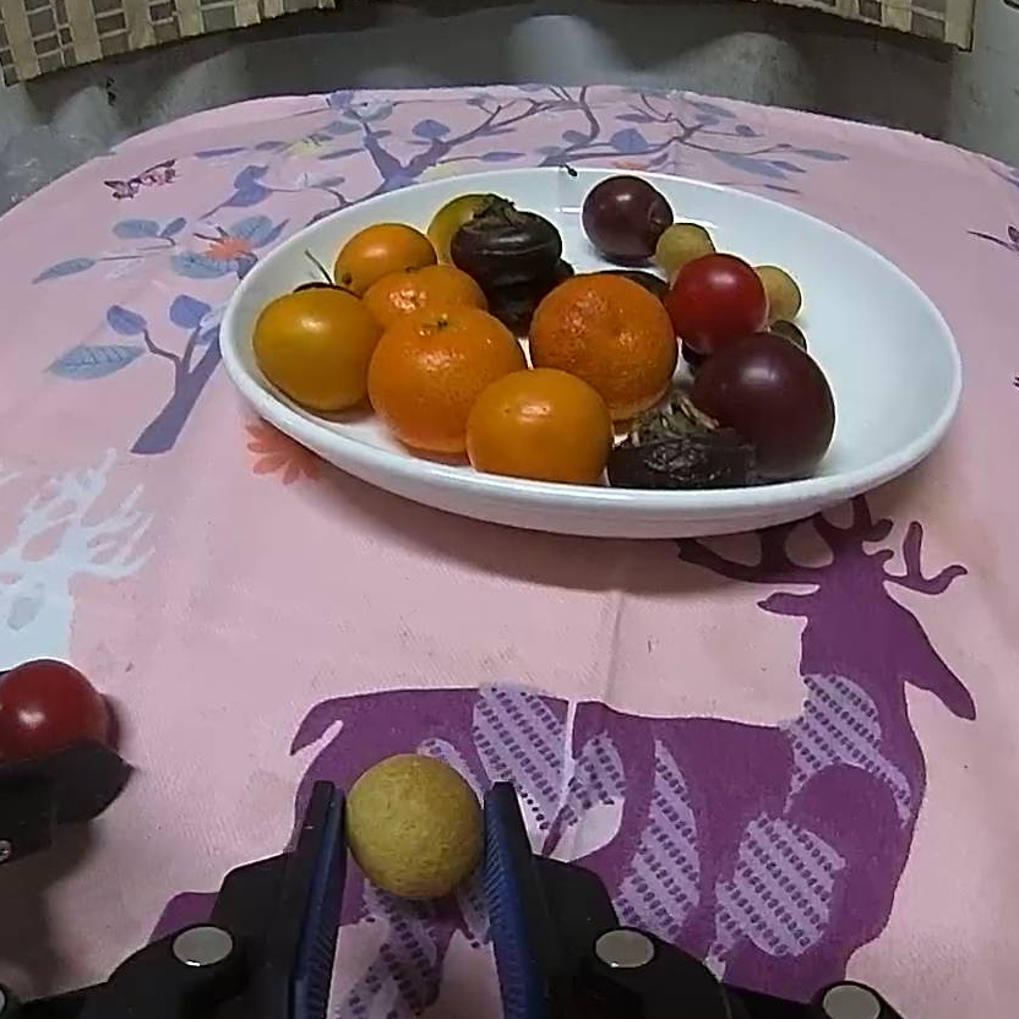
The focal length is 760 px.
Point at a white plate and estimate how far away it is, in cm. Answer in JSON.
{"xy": [889, 358], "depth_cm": 21.2}
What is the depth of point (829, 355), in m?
0.231
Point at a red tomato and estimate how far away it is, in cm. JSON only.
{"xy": [45, 707], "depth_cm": 15.5}
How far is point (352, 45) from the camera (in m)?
0.841
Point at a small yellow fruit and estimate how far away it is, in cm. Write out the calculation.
Position in the image: (413, 822)
Endpoints: (413, 755), (413, 898)
Size in pixels = 898 - 755 = 143 px
Actual size ~ 2.3 cm
Depth = focal length * actual size / size in pixels = 760 * 2.3 / 143 = 12.2 cm
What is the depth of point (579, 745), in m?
0.155
